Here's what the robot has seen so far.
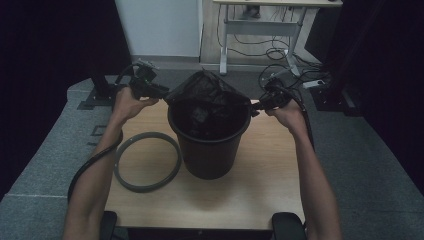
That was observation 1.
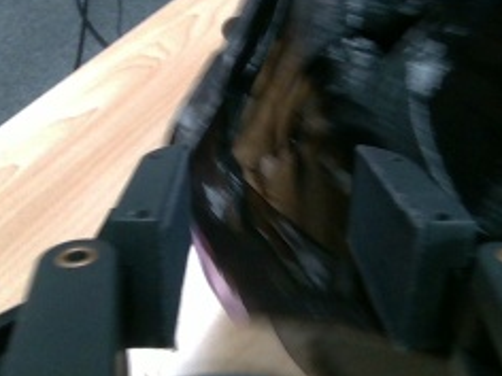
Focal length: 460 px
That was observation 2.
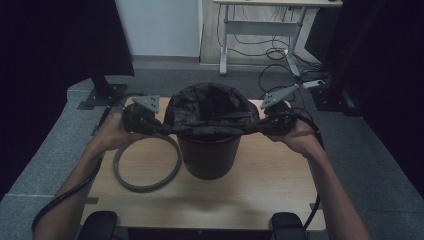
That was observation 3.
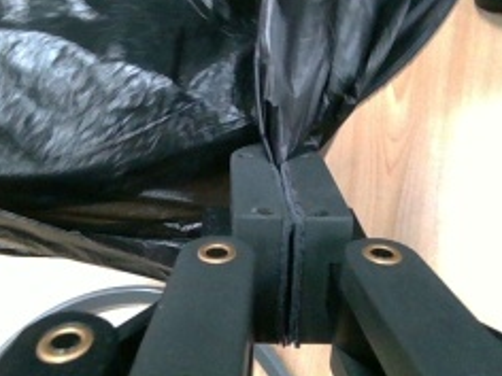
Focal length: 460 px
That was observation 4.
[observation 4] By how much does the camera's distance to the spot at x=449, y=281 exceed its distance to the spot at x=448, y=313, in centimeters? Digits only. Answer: 28.5
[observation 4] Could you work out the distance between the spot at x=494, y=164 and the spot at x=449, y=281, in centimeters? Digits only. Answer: 10.9
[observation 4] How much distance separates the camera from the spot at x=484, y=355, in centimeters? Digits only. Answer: 5.6
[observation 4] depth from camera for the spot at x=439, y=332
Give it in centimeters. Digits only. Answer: 6.1
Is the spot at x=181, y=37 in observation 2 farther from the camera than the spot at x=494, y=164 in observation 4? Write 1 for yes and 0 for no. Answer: 1
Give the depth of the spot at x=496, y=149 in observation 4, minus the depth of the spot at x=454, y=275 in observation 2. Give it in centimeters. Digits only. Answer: 31.1
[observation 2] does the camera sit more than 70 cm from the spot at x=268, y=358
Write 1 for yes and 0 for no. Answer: 0
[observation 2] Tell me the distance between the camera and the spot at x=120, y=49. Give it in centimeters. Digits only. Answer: 45.5
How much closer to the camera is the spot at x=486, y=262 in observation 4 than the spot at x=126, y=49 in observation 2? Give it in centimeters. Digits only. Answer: 10.0
